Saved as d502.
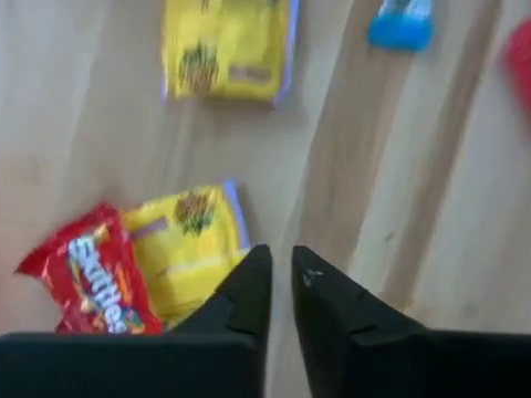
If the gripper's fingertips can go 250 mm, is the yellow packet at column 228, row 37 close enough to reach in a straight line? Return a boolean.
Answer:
True
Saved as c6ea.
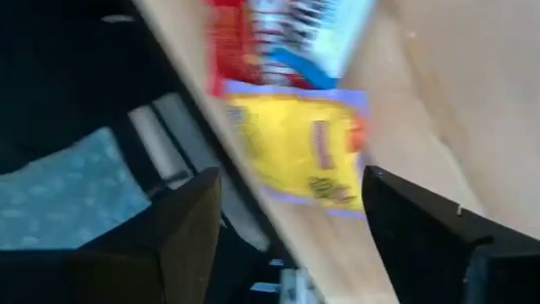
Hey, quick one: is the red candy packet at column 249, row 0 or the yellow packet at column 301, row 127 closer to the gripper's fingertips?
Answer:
The yellow packet.
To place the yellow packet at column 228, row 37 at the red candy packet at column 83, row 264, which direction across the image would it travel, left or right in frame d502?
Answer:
Left.
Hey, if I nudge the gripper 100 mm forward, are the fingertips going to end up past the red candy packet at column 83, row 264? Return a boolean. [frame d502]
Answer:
True
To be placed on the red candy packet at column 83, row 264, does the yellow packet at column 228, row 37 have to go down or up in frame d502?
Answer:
Down.
